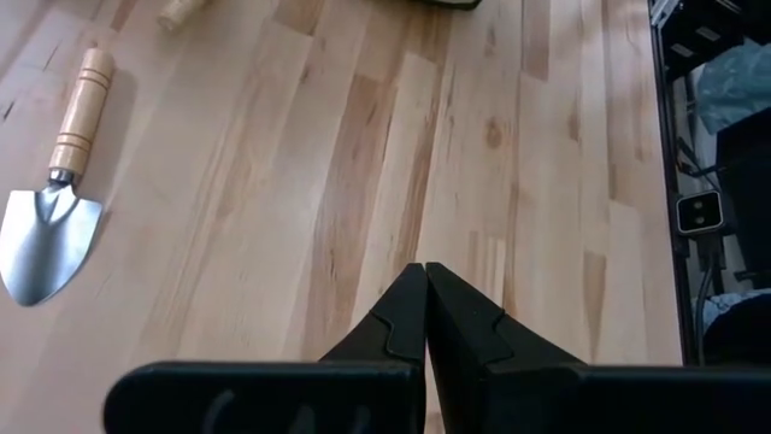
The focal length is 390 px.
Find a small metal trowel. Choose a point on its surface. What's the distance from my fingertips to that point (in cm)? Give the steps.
Where the fingertips would meet: at (424, 288), depth ≈ 11.0 cm
Small metal trowel: at (52, 218), depth ≈ 24.0 cm
Ahead = object depth - fingertip depth = 24.0 - 11.0 = 13.0 cm
Right of the fingertips ≈ -21.9 cm
Down from the fingertips ≈ -2.0 cm
Total distance = √(ahead² + right² + down²) = √(13.0² + (-21.9)² + (-2.0)²) = 25.5 cm
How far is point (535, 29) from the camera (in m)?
0.474
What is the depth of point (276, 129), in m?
0.314
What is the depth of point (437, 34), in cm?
41.1
